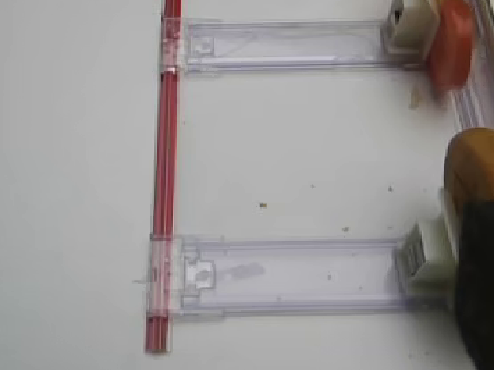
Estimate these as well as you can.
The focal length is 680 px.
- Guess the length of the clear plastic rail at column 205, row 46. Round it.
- About 12 centimetres
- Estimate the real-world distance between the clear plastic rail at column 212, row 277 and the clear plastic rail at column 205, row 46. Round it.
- About 14 centimetres
